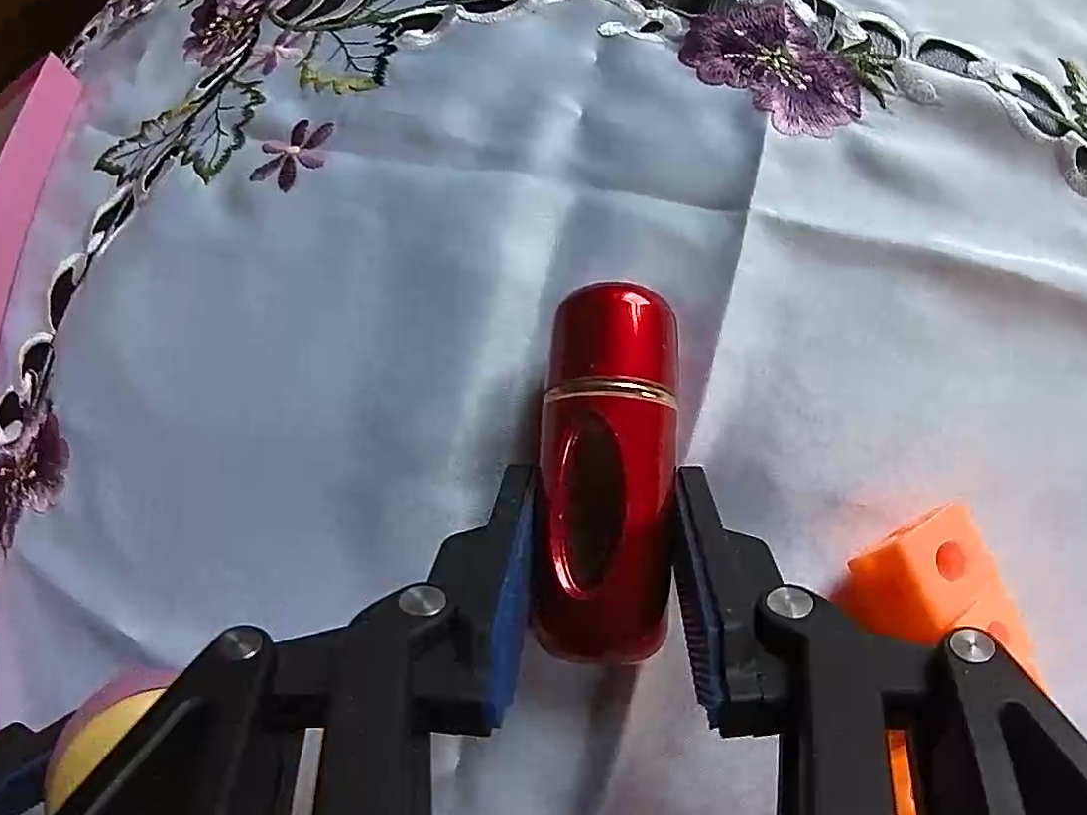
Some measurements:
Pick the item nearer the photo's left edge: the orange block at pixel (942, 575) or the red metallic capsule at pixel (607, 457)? the red metallic capsule
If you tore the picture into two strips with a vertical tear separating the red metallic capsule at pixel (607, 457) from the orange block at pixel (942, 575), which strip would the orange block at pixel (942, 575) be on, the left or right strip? right
